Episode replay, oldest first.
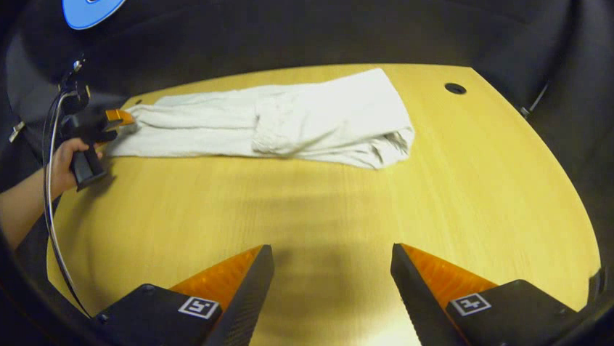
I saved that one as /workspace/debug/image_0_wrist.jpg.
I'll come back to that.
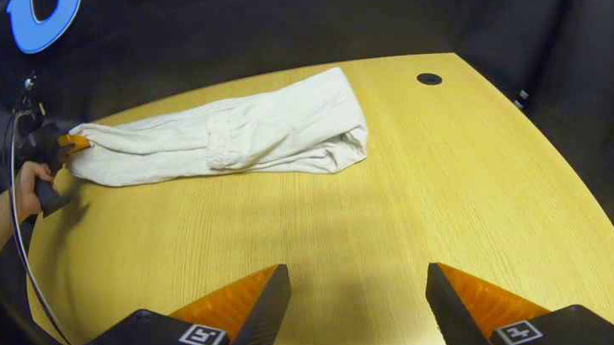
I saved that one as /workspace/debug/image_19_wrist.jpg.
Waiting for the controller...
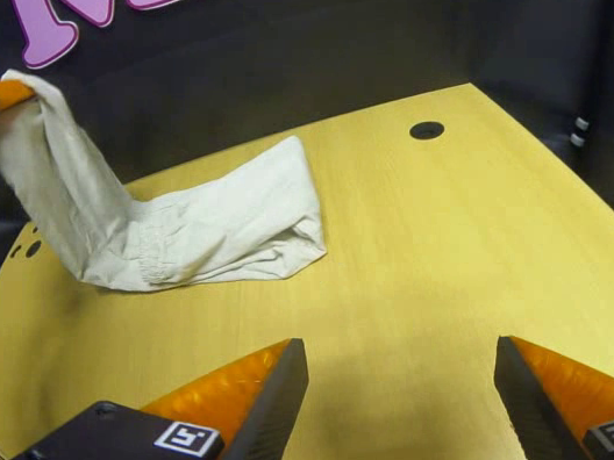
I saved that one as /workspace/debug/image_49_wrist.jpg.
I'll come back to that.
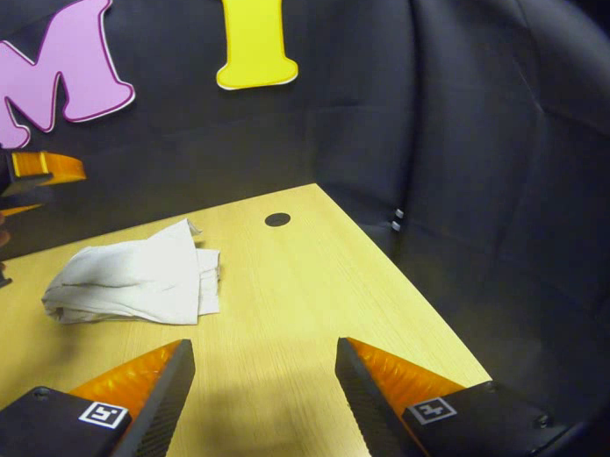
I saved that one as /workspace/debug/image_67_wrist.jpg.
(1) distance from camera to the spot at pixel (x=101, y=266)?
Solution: Roughly 16.5 inches from the viewpoint.
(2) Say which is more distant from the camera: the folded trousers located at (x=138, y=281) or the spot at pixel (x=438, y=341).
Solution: The folded trousers located at (x=138, y=281) is further away.
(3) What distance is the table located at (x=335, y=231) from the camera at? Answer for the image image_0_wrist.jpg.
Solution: 10.9 inches.
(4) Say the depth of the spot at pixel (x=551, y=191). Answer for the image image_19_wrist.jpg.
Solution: Roughly 10.7 inches from the viewpoint.
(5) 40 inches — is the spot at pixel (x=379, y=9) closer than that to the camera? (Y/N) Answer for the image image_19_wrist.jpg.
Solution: Y
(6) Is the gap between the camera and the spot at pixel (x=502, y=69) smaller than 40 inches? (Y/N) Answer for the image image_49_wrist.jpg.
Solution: Y
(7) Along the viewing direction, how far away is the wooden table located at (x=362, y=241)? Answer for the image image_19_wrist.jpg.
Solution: Maybe 12.0 inches.
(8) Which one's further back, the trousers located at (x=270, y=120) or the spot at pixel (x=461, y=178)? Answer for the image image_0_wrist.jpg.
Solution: I'd go with the trousers located at (x=270, y=120).
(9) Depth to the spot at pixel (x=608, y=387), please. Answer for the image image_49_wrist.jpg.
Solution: I'd estimate 3.1 inches.
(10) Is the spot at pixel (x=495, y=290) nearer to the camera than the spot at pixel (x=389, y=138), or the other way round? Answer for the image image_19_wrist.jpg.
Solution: Going with the spot at pixel (x=495, y=290).
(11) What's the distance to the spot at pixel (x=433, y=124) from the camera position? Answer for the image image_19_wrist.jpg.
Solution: About 16.2 inches from the camera.
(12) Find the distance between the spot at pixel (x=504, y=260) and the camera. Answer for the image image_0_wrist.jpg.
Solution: I'd estimate 7.9 inches.
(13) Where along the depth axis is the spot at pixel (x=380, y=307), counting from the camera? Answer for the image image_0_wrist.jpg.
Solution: The spot at pixel (x=380, y=307) sits about 8.2 inches away.
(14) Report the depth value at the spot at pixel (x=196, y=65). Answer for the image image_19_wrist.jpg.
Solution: Roughly 21.6 inches.
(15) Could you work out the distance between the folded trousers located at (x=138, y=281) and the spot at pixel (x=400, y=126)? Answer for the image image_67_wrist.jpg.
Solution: About 25.8 inches, straight-line.
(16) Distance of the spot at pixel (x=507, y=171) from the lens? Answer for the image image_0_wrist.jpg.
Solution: Around 11.0 inches.
